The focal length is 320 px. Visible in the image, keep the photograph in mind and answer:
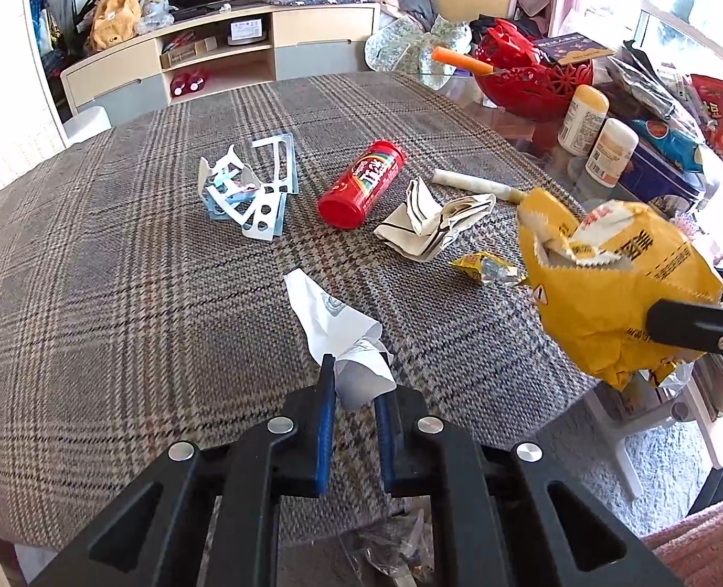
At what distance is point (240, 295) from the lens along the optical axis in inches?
7.42

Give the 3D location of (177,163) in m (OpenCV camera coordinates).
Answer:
(-0.189, -0.132, 0.273)

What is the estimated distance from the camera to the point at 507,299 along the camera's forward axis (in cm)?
19.9

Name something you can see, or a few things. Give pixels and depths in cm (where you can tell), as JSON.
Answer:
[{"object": "red tube", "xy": [361, 184], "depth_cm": 21.4}, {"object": "white stick", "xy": [471, 187]}, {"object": "yellow bag", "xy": [613, 291], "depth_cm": 10.4}, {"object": "small yellow wrapper", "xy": [487, 269], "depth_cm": 19.2}, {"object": "plaid tablecloth", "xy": [94, 286], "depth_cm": 18.2}, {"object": "crumpled white paper", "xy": [335, 317], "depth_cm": 14.7}]

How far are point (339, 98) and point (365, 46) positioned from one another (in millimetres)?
1195

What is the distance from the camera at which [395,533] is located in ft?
1.098

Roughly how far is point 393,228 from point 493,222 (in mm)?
92

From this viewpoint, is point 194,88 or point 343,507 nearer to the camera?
point 343,507

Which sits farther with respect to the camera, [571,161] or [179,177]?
[571,161]

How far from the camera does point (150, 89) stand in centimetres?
97.7

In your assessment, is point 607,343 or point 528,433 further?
point 528,433

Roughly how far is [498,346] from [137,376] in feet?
0.701

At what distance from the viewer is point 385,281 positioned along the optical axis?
7.91 inches

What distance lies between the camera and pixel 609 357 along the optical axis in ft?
0.367

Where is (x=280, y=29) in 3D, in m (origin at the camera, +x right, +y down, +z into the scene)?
(-0.339, -1.116, 0.999)

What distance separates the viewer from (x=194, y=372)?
157mm

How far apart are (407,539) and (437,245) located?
1.222 ft

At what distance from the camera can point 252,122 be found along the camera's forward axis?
325 millimetres
